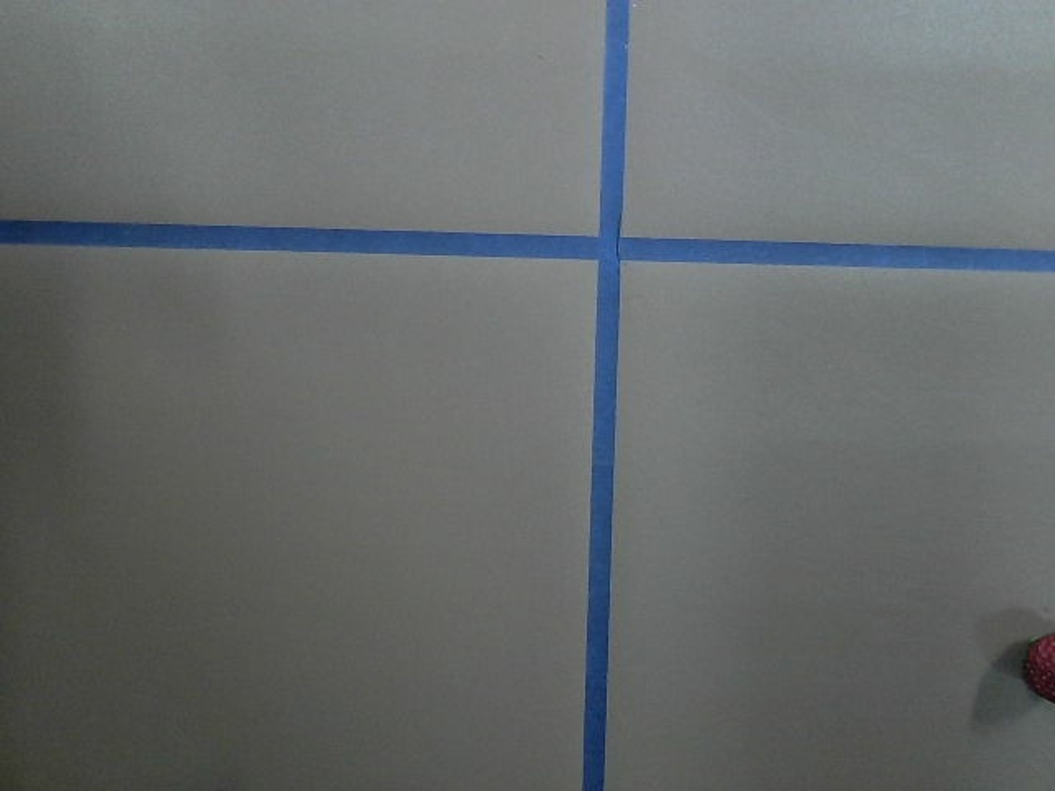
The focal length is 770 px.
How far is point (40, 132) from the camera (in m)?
0.317
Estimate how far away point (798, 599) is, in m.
0.344
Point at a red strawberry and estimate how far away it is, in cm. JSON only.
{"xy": [1042, 650], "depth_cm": 33.4}
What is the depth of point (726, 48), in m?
0.324
